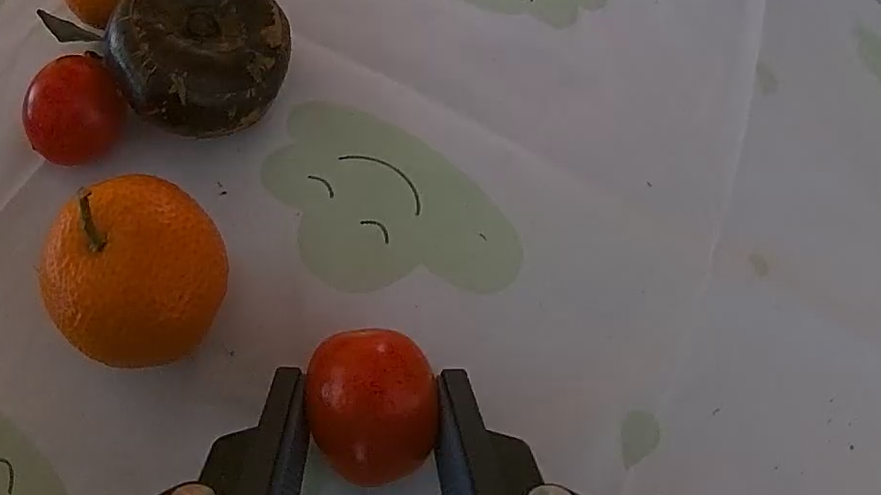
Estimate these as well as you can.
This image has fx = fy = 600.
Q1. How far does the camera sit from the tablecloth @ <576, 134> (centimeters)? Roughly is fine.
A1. Roughly 15 centimeters

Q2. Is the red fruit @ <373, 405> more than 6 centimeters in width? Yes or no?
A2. No

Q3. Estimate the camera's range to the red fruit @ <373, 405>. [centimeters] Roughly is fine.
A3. Roughly 10 centimeters

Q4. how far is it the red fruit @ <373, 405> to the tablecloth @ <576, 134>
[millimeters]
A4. Roughly 95 millimeters

